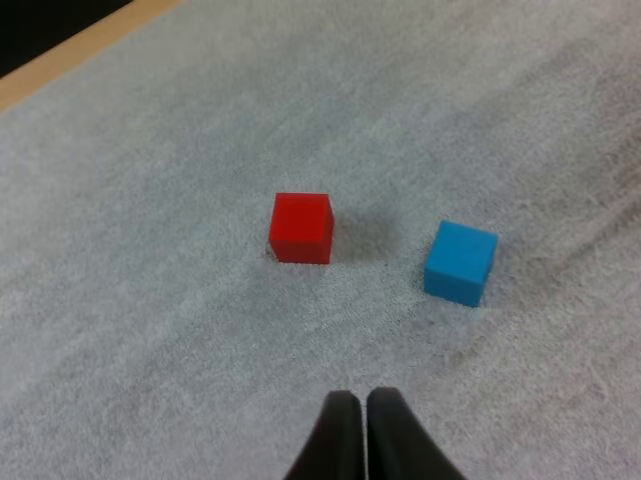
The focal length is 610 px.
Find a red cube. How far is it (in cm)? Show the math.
Location: (301, 228)
Endpoints: (299, 263), (303, 193)
Size in pixels = sqrt((303 - 299)**2 + (263 - 193)**2) = 70 px
Physical size ~ 5.3 cm
Distance = focal length * physical size / size in pixels = 610 * 5.3 / 70 = 46.2 cm
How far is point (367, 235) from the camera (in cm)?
46.2
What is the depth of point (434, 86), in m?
0.522
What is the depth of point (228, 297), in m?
0.449
